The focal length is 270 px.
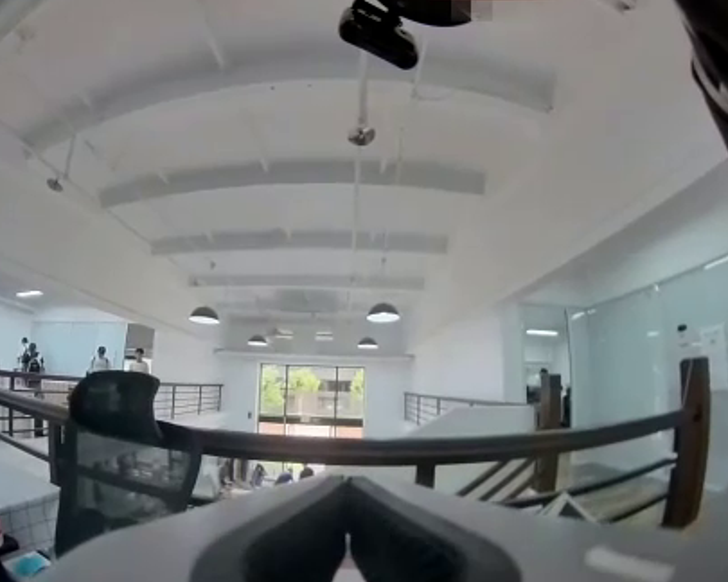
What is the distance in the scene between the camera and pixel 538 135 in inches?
97.56

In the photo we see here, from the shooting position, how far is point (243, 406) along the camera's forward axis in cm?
538.2

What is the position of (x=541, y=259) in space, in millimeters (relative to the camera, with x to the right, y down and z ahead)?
(1769, -365, 2527)

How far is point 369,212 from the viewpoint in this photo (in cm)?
404.8

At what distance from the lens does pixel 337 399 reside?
18.249ft

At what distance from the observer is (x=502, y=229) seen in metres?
3.278

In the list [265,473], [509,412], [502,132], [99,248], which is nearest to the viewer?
[509,412]

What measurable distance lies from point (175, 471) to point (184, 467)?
0.026 meters

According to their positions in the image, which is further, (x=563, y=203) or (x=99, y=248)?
(x=99, y=248)

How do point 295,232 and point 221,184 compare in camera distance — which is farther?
point 295,232

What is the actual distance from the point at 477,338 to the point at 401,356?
214.8cm

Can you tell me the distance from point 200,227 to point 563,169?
15.985 ft

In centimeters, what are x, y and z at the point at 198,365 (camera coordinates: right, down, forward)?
(-370.1, 156.9, 525.7)

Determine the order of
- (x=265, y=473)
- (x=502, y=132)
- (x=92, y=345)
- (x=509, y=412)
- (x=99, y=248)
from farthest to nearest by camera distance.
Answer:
(x=265, y=473), (x=92, y=345), (x=99, y=248), (x=502, y=132), (x=509, y=412)

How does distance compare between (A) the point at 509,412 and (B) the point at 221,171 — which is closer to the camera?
(A) the point at 509,412

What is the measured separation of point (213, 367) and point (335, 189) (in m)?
4.863

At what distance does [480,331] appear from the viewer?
152.37 inches

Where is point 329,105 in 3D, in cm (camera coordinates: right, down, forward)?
(-29.5, -181.1, 244.7)

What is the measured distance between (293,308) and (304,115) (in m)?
4.052

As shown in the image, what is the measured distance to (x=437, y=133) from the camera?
2766mm

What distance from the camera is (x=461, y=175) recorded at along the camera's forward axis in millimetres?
3359

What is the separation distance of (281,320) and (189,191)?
11.933 feet

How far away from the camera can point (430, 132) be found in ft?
8.999
